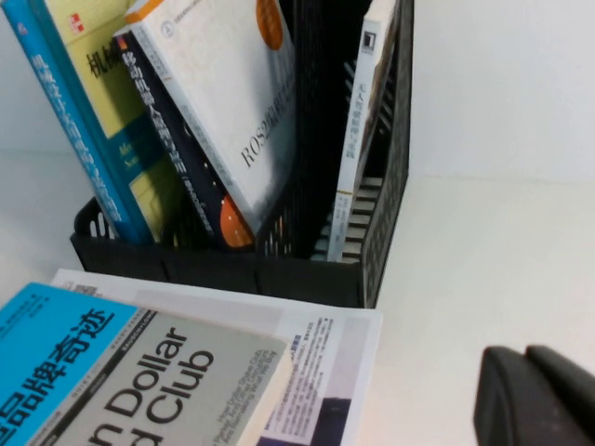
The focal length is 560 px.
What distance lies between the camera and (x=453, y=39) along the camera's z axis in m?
0.555

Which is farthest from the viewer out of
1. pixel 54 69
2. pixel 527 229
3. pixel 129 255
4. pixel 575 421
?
pixel 527 229

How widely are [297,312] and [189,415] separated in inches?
4.83

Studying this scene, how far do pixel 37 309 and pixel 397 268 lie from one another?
315mm

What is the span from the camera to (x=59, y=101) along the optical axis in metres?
0.409

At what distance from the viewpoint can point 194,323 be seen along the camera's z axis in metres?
0.412

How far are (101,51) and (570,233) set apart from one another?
453 mm

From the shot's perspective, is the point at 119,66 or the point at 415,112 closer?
the point at 119,66

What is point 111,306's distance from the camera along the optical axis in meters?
0.435

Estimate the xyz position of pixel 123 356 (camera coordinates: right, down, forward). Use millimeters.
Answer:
(-120, 85, 396)

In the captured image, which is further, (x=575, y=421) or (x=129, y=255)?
(x=129, y=255)

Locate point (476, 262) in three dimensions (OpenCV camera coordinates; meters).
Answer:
(0.172, 0.026, 0.537)

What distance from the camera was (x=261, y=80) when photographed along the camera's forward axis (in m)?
0.498

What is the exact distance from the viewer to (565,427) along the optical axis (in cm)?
8.3

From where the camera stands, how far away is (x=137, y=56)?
0.393m

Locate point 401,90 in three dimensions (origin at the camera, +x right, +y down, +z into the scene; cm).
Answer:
(9.7, -13.4, 52.2)

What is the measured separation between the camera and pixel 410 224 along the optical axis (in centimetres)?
59.0

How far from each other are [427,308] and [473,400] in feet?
0.315

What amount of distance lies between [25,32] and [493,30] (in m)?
0.406

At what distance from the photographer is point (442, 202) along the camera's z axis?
0.613 metres

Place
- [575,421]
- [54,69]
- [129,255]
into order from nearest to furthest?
[575,421], [54,69], [129,255]

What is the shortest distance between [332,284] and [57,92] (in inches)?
9.58

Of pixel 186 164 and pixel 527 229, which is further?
pixel 527 229
